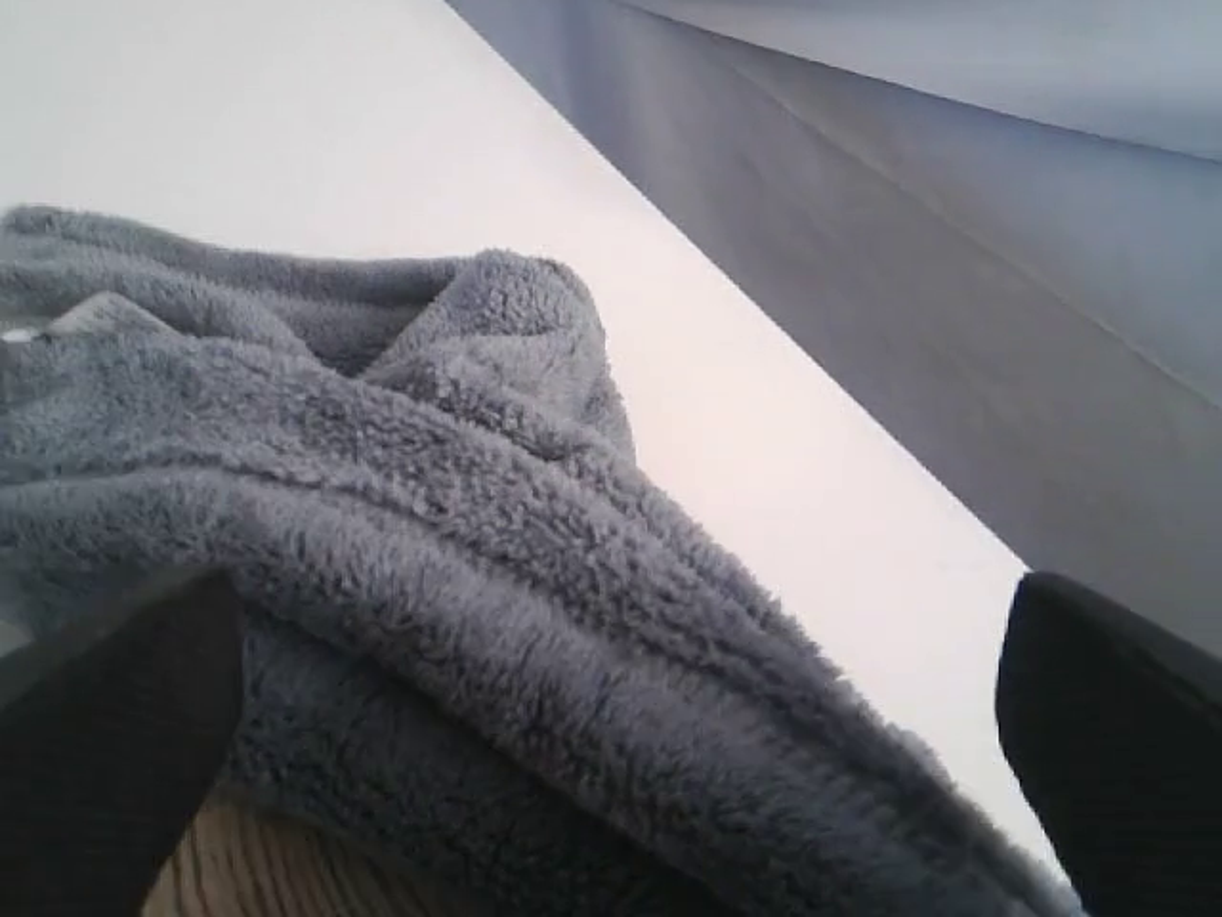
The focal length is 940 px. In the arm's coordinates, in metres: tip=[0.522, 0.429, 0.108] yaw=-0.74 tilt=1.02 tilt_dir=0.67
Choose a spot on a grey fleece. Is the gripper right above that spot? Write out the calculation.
Grey fleece: at (520, 682)
Going straight down, the gripper lands at: (602, 708)
Offset right in the picture ≈ -0.010 m
Offset up in the picture ≈ 0.004 m
Picture right, in the arm's axes = (cos(yaw), sin(yaw)) = (cos(-0.74), sin(-0.74)) = (0.738, -0.674)
Picture up, in the arm's axes = (-sin(yaw), cos(yaw)) = (0.674, 0.738)
Move = offset right * picture right + offset up * picture up = -0.010 * (0.738, -0.674) + 0.004 * (0.674, 0.738) = (-0.005, 0.010) m
Goal = tip + move = (0.522, 0.429) + (-0.005, 0.010) = (0.517, 0.439) m
Length of the move = sqrt((-0.005)^2 + 0.010^2) = 0.011 m
Lined up (within 0.02 m)? 0.011 < 0.02, so yes
